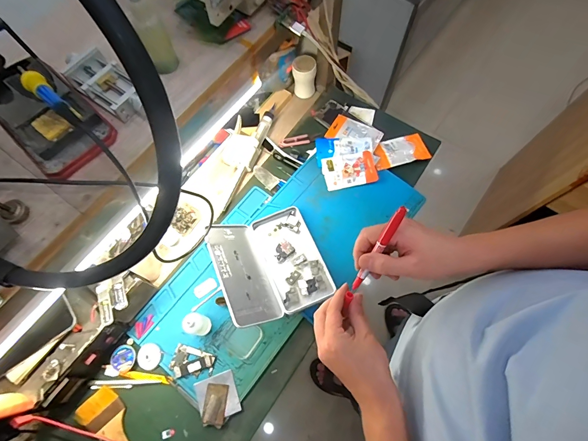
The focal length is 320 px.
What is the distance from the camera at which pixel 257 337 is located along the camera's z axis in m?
0.589

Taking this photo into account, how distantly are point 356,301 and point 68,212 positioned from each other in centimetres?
36.0

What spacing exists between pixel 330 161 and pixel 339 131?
95 millimetres

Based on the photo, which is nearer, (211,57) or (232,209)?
(211,57)

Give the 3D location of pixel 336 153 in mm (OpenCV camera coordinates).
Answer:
(92, -145, 699)

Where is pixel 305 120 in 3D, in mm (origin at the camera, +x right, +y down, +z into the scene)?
(27, -234, 753)

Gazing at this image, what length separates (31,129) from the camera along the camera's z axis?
15.18 inches

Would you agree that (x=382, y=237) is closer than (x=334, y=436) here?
Yes

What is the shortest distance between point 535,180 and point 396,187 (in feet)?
2.156

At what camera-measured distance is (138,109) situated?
1.315 ft

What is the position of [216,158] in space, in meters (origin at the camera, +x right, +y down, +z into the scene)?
(-0.171, -0.136, 0.708)

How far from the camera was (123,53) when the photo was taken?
0.600 feet

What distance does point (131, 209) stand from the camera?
13.82 inches

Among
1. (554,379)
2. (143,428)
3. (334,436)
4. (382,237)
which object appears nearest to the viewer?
(554,379)

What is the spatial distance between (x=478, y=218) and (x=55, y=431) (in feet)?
4.349

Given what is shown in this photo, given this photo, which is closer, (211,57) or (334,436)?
(211,57)

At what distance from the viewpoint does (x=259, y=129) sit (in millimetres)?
711

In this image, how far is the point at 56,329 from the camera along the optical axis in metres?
0.479

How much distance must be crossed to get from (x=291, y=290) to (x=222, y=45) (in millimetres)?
409

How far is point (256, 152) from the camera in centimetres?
69.8

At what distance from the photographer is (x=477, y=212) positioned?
4.152 ft

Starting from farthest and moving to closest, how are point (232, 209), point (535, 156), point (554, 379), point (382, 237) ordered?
point (535, 156) > point (232, 209) > point (382, 237) > point (554, 379)

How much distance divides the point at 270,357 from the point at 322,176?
36.8 centimetres
